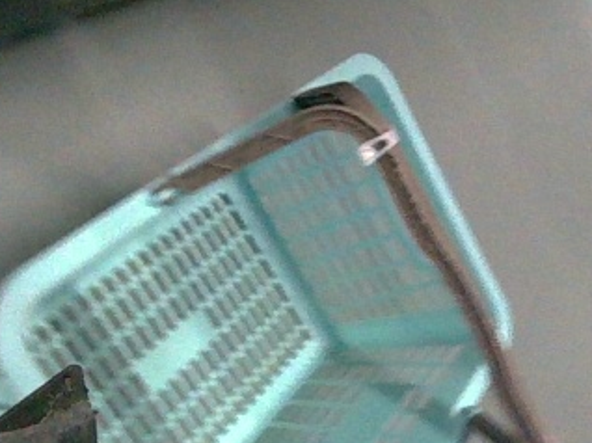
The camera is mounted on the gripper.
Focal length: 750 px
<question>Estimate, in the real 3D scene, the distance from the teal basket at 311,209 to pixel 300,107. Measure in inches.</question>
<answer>roughly 9.1 inches</answer>
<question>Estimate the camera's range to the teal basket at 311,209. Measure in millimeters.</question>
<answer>roughly 699 millimeters</answer>
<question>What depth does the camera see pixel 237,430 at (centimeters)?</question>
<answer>roughly 66.1 centimeters</answer>
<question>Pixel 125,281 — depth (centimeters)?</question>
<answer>roughly 62.2 centimeters</answer>
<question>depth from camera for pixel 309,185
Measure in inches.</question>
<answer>roughly 27.0 inches</answer>
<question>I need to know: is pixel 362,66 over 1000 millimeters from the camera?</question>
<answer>no</answer>
